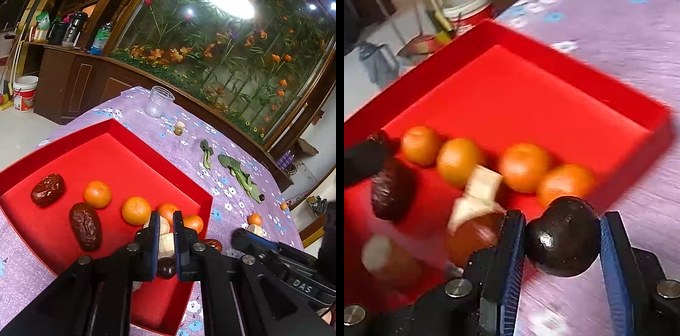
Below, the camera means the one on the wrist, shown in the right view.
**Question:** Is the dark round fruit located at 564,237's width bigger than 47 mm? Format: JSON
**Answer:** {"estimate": false}

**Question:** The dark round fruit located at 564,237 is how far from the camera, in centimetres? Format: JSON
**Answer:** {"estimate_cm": 11.0}

